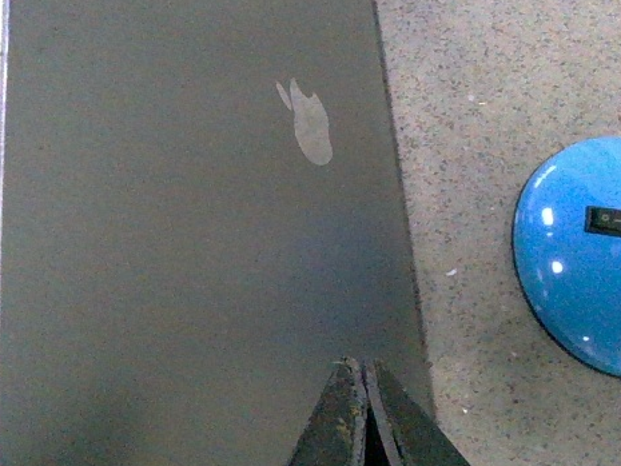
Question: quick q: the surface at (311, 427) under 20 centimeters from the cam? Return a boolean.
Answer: true

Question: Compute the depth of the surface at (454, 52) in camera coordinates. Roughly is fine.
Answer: 33 centimeters

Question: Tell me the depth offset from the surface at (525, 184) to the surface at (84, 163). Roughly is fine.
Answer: -19 centimeters

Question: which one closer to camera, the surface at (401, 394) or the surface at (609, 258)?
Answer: the surface at (401, 394)

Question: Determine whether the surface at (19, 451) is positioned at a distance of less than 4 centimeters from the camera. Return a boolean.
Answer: false

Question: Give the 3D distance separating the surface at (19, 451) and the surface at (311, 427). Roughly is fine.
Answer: 6 centimeters

